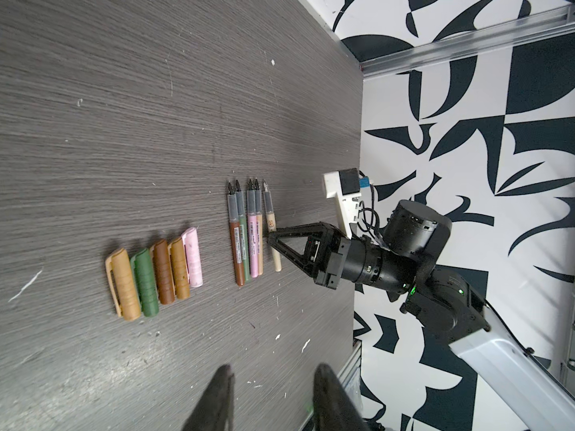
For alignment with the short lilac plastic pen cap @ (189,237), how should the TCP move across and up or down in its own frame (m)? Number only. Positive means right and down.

(-0.081, 0.040)

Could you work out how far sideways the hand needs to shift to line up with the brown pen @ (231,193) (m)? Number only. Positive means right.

-0.044

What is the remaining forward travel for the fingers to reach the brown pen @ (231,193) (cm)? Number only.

24.3

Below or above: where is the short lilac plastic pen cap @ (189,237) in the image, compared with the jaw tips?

above

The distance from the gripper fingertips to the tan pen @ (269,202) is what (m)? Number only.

0.303

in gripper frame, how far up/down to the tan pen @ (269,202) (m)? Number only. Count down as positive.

0.052

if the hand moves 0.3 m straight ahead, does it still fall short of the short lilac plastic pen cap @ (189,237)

no

